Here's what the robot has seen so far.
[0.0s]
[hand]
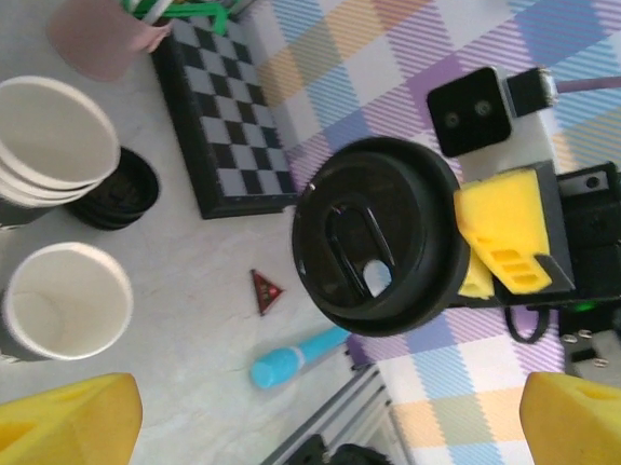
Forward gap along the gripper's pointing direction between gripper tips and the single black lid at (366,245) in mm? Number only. 90
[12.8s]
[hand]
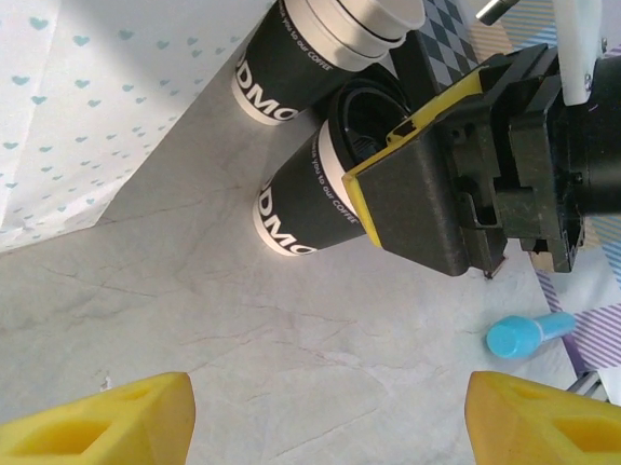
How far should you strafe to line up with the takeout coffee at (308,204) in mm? left: 12
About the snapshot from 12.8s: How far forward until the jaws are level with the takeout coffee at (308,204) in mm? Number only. 178
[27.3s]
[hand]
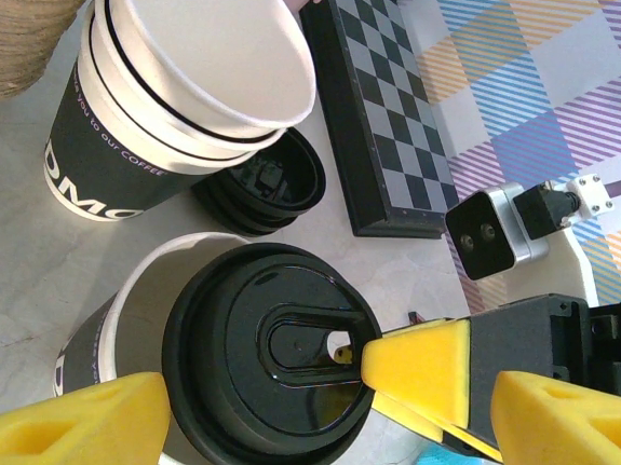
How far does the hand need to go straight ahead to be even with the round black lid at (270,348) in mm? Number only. 44
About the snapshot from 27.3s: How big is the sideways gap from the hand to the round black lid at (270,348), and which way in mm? left: 19
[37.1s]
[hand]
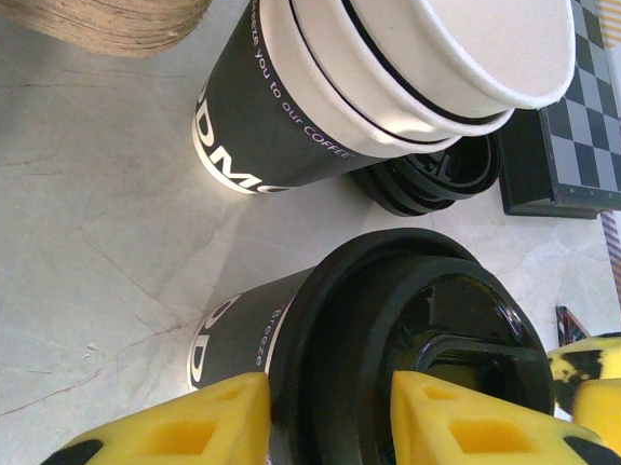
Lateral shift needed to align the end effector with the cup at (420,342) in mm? right: 22
